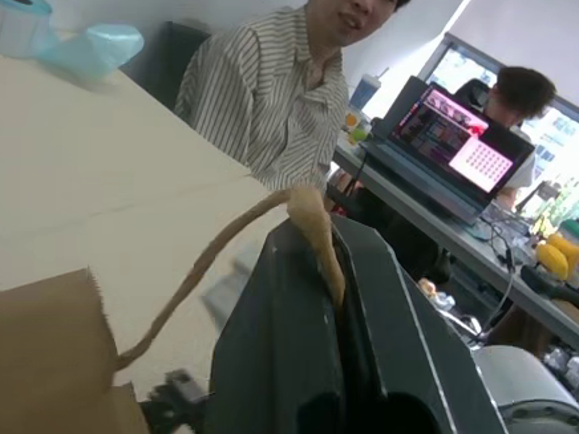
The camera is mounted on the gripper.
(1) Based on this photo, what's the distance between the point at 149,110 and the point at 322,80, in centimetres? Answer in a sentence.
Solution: Measured point to point, the point at 149,110 and the point at 322,80 are 42.5 cm apart.
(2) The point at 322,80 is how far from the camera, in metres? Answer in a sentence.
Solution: In this image, the depth of the point at 322,80 is roughly 1.070 m.
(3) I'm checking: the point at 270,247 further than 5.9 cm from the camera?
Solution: yep
